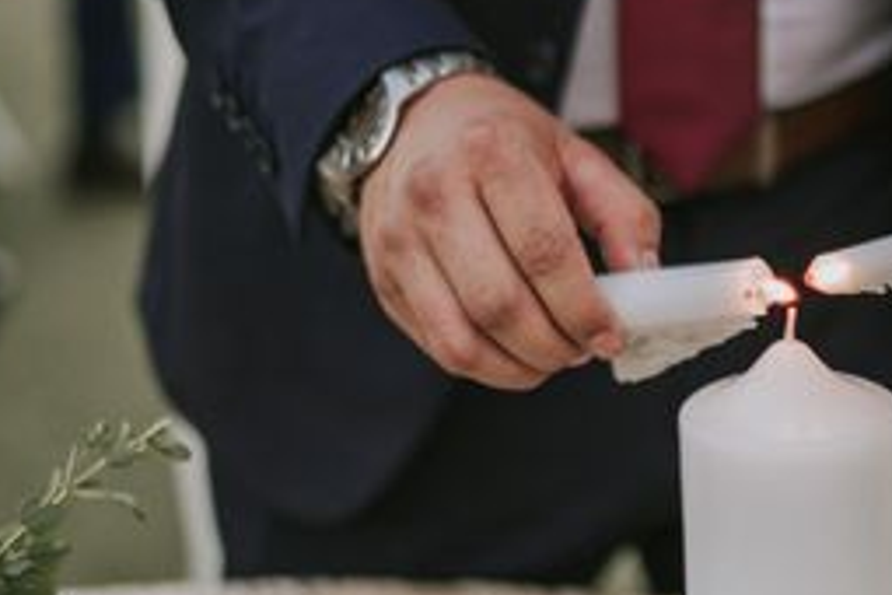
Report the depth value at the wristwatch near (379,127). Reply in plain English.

That's 1.25 m.

